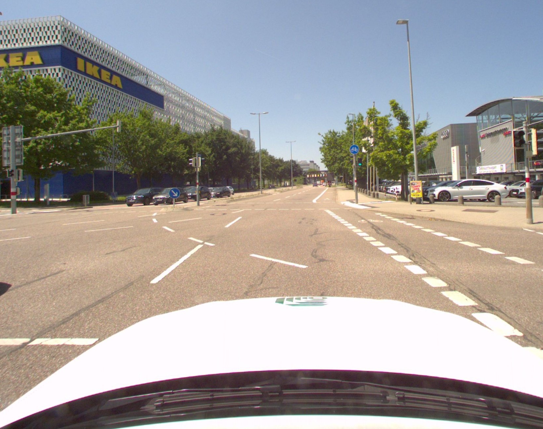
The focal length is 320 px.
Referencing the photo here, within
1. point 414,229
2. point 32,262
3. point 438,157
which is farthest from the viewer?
point 438,157

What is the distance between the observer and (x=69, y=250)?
26.5ft

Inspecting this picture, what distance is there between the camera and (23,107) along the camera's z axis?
117 feet

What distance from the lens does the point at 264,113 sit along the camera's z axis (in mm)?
38743

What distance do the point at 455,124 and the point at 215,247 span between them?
205 ft

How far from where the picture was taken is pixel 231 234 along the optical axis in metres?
9.54

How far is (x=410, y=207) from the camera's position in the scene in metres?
15.2

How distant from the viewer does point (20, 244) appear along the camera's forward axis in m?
9.16

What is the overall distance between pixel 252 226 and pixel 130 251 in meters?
4.53

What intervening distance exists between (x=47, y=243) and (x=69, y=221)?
22.7 feet

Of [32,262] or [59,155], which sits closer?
[32,262]

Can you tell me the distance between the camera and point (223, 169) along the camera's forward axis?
76.5m

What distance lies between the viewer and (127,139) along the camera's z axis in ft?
148

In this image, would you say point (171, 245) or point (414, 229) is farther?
point (414, 229)

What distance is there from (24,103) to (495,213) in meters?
47.8

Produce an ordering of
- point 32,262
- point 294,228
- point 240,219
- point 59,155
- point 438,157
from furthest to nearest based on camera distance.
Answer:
point 438,157 → point 59,155 → point 240,219 → point 294,228 → point 32,262

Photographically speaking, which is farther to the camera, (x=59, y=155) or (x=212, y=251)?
(x=59, y=155)

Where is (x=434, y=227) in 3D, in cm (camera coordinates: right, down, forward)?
(511, 39, 966)

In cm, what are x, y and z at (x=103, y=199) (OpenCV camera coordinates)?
(-2240, -215, 4513)

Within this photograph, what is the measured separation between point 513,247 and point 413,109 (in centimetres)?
1198

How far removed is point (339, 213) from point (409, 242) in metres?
7.18

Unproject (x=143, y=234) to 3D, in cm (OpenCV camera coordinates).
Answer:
(-383, 55, 1016)

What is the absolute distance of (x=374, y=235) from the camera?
8500 millimetres
